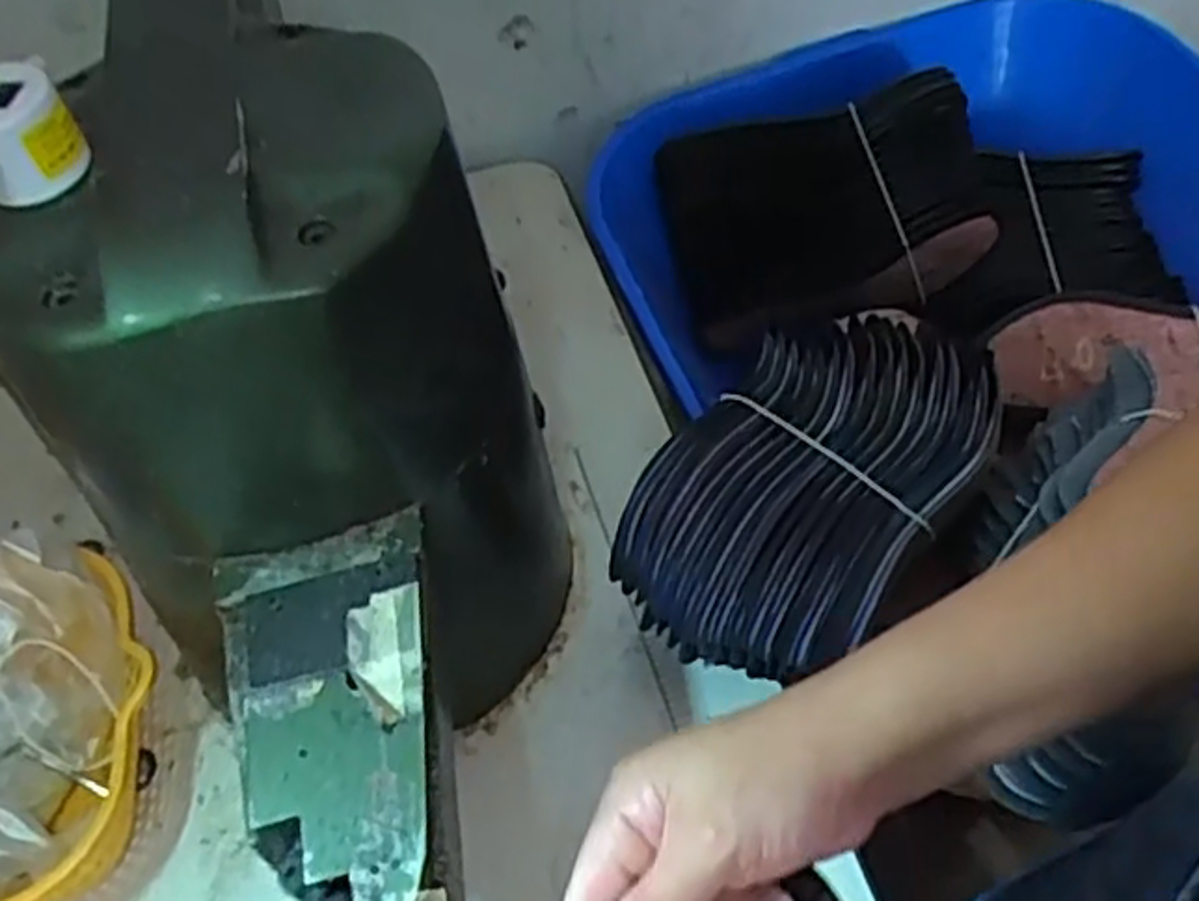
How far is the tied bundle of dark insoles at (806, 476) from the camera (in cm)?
60.8
